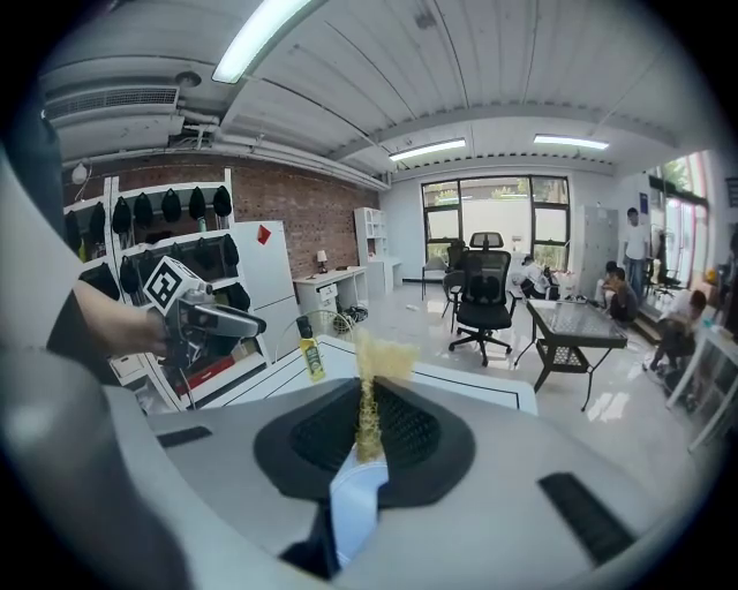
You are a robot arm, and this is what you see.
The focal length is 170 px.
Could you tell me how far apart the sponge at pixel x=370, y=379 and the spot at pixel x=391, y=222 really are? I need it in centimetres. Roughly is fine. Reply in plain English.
Around 463 centimetres.

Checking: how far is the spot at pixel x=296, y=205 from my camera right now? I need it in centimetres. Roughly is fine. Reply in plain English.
Roughly 245 centimetres.

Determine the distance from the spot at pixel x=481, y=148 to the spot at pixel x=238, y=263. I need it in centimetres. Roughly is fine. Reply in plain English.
434 centimetres or so.

